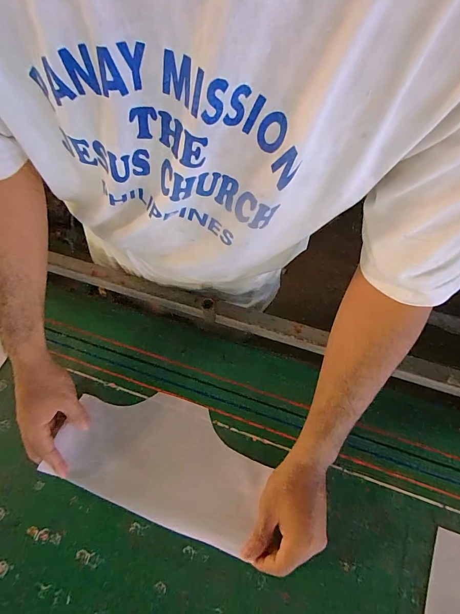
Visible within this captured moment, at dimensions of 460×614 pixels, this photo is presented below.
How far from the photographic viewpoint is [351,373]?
0.369 metres

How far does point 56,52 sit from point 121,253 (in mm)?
300

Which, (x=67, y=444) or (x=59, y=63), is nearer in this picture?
(x=59, y=63)

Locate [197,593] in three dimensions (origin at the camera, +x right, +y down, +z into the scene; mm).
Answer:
(-40, 356, 406)

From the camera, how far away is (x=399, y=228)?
273mm

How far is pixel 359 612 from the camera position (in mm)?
384

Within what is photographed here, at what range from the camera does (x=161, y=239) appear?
374mm

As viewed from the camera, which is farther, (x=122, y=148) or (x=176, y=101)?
(x=122, y=148)

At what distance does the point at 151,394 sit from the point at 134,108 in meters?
0.381

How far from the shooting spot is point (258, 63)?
0.599 feet

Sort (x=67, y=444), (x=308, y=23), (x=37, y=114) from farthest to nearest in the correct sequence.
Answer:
(x=67, y=444) > (x=37, y=114) > (x=308, y=23)

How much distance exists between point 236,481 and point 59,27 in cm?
47.5

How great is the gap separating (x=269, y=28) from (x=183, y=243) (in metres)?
0.225

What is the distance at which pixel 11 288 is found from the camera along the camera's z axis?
378 millimetres

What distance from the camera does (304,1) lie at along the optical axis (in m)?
0.156

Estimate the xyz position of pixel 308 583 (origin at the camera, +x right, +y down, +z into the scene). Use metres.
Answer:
(0.095, 0.336, 0.396)

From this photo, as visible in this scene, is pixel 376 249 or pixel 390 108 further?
pixel 376 249

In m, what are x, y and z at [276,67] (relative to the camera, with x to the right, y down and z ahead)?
(0.026, -0.135, 0.183)

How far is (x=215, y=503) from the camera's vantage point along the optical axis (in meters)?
0.427

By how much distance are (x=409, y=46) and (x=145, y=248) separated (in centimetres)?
30.8

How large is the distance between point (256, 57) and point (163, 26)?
0.174 feet

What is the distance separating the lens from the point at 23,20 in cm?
18.3

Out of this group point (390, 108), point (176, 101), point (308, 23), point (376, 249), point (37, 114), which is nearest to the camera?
point (308, 23)
